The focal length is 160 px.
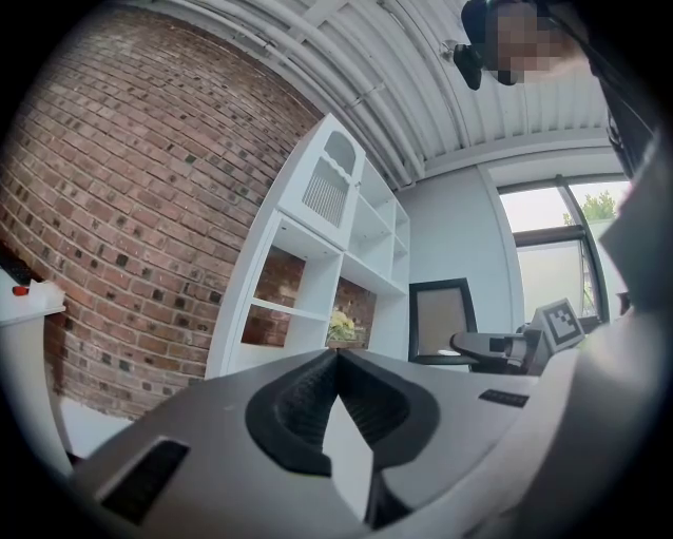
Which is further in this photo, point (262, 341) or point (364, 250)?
point (364, 250)

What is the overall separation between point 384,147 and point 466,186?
917 mm

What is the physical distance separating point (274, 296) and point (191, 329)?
1.189ft

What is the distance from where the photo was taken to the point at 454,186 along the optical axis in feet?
4.342

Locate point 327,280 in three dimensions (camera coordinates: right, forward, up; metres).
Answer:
(-0.033, 0.574, -0.038)

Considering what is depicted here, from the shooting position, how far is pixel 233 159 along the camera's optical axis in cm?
55.8

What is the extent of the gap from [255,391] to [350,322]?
2.347 ft

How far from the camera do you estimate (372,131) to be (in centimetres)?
106.5

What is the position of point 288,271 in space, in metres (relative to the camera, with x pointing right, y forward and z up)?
(-0.230, 0.745, -0.010)

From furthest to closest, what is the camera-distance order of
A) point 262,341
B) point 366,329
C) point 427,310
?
point 366,329
point 262,341
point 427,310

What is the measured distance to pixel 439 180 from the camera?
145.9cm

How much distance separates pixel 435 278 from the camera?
3.846 feet

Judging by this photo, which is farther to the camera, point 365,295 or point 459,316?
point 365,295

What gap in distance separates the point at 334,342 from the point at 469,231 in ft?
4.552

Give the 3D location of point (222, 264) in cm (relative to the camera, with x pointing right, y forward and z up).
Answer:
(-44.1, 53.6, 2.0)

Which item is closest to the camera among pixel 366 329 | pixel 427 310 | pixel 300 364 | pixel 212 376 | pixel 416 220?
pixel 300 364

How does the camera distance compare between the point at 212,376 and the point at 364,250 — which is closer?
the point at 212,376

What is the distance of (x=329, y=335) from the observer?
67.4cm

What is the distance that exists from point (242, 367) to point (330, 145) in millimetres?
939

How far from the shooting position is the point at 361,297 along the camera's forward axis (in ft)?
3.835

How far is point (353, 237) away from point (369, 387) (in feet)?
3.265

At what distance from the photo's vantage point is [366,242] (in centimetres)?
104.1

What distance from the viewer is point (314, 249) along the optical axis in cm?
57.6
